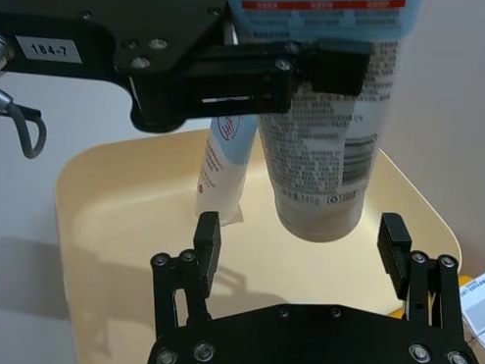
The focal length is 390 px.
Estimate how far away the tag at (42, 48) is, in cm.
13.9
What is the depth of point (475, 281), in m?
0.323
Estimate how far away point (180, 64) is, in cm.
11.3
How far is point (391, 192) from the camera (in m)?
0.456
